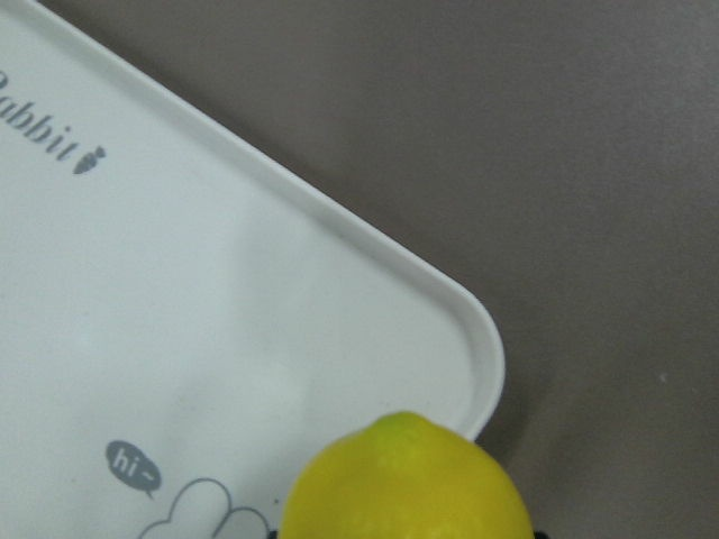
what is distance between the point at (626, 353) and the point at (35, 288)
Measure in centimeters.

24.5 cm.

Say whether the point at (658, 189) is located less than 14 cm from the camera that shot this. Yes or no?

No.

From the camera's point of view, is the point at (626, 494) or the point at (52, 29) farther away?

The point at (52, 29).

